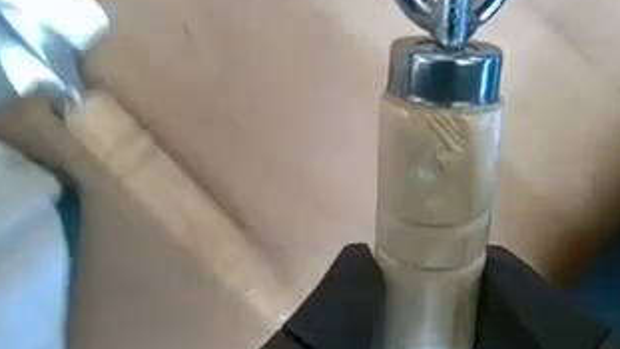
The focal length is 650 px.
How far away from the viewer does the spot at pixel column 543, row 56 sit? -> 0.215m.
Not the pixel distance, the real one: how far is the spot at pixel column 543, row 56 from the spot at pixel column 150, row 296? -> 0.157m.
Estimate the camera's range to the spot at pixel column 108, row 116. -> 0.211m.
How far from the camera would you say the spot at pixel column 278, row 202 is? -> 0.222m.
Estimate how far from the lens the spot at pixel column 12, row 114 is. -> 0.209m.
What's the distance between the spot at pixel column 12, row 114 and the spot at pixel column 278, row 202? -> 0.087m.
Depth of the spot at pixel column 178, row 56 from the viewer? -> 0.208m.
